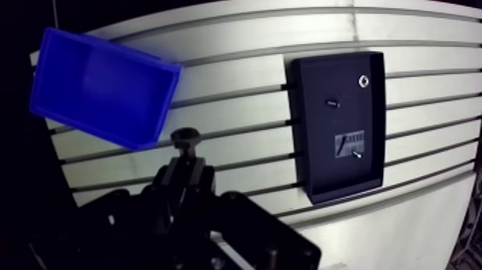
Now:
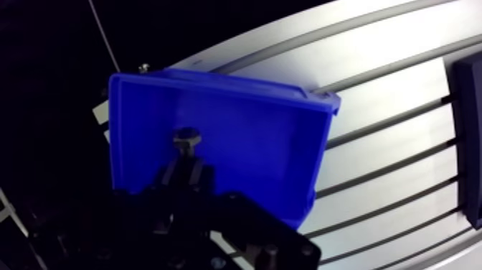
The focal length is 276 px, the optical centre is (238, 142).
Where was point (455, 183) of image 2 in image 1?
[293, 160]
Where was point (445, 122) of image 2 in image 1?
[282, 105]
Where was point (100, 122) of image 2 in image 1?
[32, 64]
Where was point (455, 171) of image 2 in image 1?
[292, 148]
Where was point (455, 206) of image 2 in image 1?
[295, 181]
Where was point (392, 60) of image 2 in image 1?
[237, 50]
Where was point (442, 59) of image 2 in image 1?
[282, 55]
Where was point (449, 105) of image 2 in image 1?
[285, 91]
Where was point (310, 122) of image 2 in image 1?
[165, 83]
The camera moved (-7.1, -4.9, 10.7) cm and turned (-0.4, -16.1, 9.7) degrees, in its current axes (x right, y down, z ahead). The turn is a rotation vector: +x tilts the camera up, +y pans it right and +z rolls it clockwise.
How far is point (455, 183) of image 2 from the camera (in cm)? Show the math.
In image 1: (293, 160)
Lens distortion: too large to triangulate
Depth: about 25.0 cm
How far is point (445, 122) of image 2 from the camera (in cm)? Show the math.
In image 1: (282, 105)
Lens distortion: too large to triangulate
Depth: about 22.8 cm
